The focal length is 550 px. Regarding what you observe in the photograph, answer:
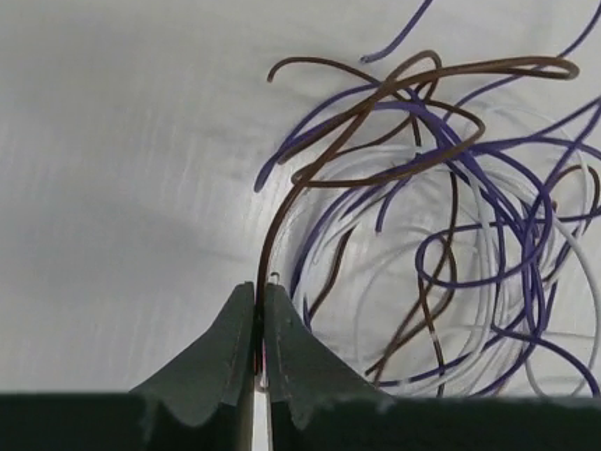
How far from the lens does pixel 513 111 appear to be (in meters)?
0.21

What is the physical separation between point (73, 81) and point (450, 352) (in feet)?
0.56

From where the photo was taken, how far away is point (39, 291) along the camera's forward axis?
18.0 centimetres

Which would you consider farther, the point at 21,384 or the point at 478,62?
the point at 478,62

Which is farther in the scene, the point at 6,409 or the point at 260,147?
the point at 260,147

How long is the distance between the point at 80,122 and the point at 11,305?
0.219ft

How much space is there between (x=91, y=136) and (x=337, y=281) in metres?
0.10

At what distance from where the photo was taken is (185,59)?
7.16 inches

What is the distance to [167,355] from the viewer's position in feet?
0.63

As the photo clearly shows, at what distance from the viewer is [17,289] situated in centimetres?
17.8

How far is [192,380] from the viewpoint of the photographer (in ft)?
0.27

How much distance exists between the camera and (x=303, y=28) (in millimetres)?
190

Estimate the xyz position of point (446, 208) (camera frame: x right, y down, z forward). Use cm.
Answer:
(5.3, -0.6, 20.9)

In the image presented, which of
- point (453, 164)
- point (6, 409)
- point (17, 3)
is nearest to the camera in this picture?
point (6, 409)

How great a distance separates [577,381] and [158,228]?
182 mm

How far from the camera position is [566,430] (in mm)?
32

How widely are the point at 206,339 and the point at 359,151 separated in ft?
0.38

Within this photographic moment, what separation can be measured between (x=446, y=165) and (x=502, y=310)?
6.2 cm

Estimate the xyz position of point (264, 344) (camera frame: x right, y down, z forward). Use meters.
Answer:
(-0.007, 0.023, 0.102)

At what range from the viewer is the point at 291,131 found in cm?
19.3

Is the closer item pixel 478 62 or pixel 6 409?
pixel 6 409

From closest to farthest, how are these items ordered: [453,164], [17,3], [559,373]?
[17,3], [453,164], [559,373]

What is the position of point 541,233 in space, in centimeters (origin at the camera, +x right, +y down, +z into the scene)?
(9.0, 0.3, 21.4)
